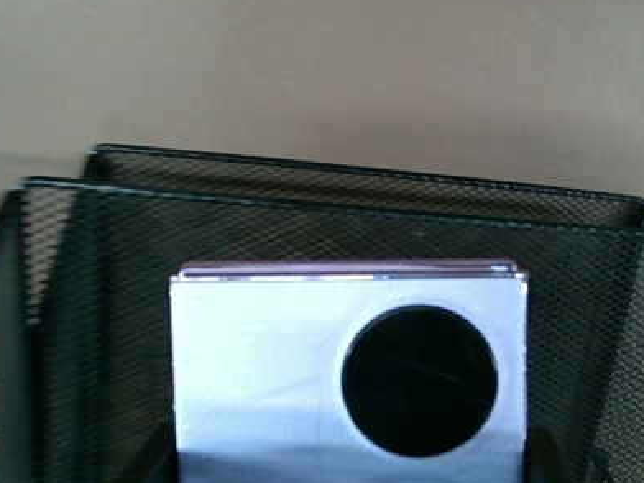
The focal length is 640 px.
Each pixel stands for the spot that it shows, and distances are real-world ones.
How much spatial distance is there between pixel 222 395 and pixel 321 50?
6.39 inches

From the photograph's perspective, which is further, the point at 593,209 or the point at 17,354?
the point at 593,209

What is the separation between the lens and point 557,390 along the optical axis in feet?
1.004

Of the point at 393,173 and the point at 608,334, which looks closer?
the point at 393,173

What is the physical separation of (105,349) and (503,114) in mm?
200

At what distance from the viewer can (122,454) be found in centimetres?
30.5

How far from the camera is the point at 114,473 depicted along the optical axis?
307mm

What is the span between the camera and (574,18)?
256 mm

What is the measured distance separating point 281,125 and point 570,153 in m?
0.128

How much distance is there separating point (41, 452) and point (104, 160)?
11.0 centimetres

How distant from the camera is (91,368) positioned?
0.938ft

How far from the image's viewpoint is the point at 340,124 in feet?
0.871

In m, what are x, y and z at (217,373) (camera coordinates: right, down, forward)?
(-0.022, 0.028, 0.139)

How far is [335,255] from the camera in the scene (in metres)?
0.280

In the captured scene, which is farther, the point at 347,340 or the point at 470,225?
the point at 470,225

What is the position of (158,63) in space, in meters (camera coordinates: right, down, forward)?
(-0.063, -0.070, 0.256)

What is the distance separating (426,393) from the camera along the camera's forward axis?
133 mm

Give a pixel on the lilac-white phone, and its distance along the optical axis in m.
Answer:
[350,454], 0.136 m
